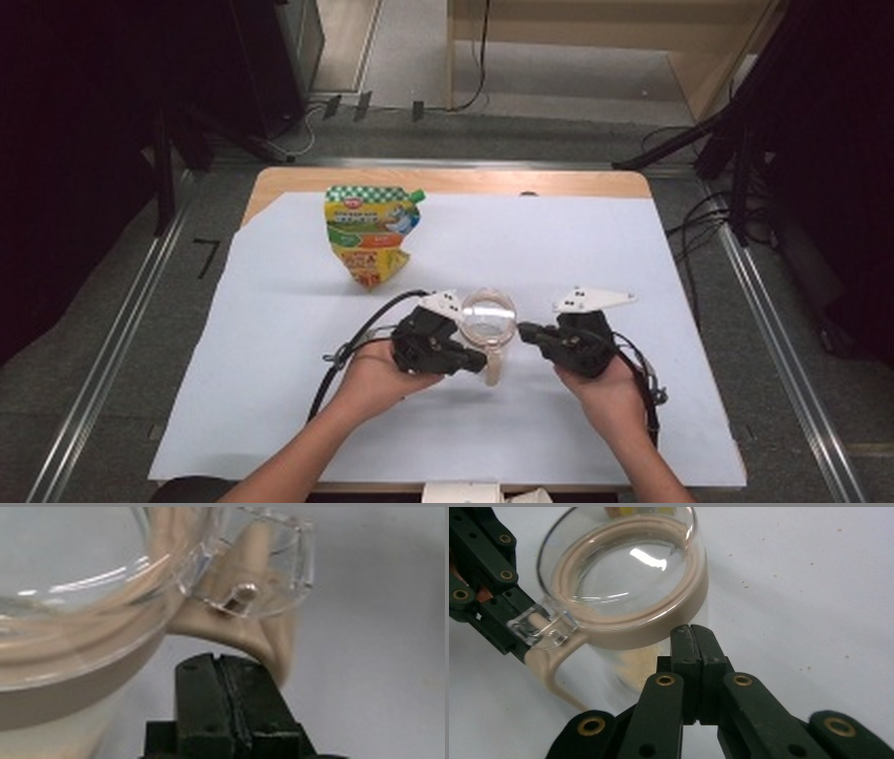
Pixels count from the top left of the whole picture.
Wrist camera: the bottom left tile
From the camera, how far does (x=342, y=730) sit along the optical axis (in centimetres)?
20.8

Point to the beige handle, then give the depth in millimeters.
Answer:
(248, 641), 112 millimeters

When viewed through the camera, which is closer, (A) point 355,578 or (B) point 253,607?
(B) point 253,607

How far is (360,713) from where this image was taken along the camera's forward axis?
0.216 metres

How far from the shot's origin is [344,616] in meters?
0.244

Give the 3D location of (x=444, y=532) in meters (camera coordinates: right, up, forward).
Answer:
(0.131, 0.059, 0.316)

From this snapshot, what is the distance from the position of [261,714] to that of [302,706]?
0.392 ft

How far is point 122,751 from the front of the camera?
163 mm

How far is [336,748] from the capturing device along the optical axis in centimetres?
20.1

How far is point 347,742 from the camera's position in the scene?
205 mm

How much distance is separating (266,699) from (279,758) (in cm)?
1.6

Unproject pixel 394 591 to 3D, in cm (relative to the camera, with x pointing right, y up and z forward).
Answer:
(8.8, 2.1, 26.8)

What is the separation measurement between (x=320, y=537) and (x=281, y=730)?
197mm

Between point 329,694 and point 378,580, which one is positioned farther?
point 378,580

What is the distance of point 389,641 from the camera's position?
247 millimetres

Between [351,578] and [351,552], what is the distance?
0.017m

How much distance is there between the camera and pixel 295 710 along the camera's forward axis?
0.665ft

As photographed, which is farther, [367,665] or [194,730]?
[367,665]
